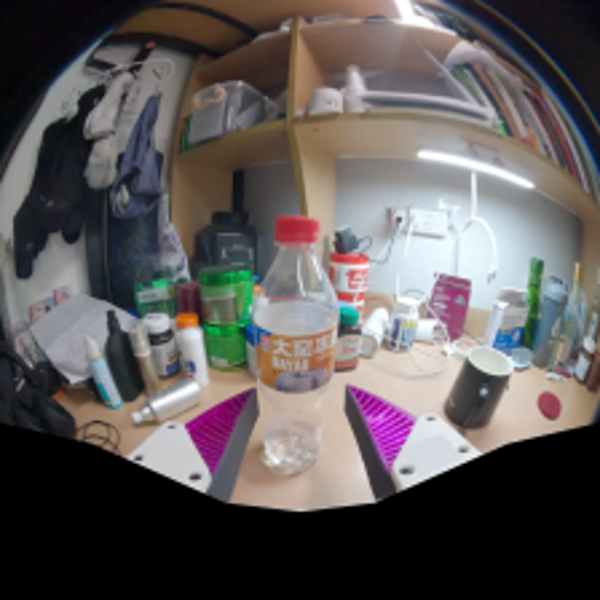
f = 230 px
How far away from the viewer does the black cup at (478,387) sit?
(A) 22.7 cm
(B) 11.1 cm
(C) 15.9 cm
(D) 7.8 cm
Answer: A
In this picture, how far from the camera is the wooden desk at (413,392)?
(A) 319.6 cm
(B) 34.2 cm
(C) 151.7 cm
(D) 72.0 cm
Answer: B
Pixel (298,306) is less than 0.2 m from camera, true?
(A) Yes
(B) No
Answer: A
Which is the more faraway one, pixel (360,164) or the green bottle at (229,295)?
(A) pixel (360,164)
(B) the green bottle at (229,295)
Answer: A
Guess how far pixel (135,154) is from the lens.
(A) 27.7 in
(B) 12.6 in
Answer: B
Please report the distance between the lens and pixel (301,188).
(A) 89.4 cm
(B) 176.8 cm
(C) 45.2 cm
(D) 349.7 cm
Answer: C
